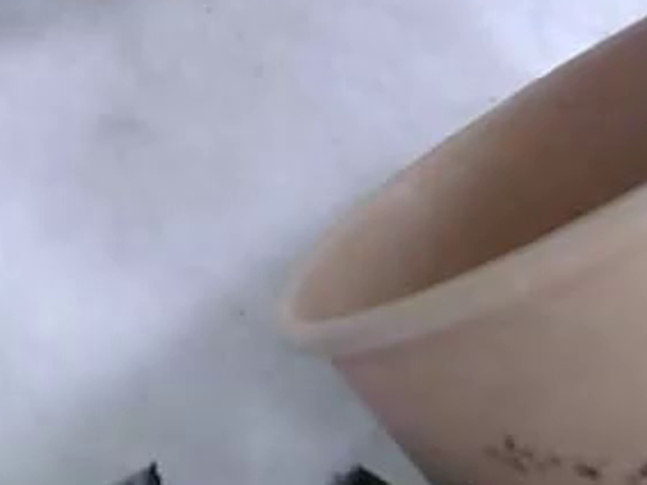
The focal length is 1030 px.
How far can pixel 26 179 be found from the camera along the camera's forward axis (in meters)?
0.151

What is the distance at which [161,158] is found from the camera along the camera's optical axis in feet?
0.509

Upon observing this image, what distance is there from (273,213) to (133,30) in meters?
0.036

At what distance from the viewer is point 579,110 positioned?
142 mm

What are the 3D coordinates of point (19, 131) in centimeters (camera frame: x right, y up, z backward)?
(-4.6, 1.7, -15.3)

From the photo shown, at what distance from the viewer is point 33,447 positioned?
14.0cm

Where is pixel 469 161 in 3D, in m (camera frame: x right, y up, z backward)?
(0.020, 0.011, -0.148)

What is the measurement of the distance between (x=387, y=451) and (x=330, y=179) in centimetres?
4.2

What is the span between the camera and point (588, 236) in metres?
0.080

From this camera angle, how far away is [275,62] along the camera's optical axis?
162 mm

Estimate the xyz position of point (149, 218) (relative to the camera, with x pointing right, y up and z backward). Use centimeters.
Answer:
(-2.6, 0.4, -15.2)

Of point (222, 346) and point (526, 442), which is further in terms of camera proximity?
point (222, 346)

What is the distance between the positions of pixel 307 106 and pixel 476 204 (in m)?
0.032

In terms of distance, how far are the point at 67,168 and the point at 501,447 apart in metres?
0.085

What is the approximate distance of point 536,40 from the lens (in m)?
0.170

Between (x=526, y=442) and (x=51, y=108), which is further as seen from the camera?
(x=51, y=108)

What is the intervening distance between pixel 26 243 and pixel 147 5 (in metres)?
0.042

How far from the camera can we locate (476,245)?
14.3 centimetres

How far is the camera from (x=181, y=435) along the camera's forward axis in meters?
0.144

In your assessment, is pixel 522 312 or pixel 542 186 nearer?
pixel 522 312
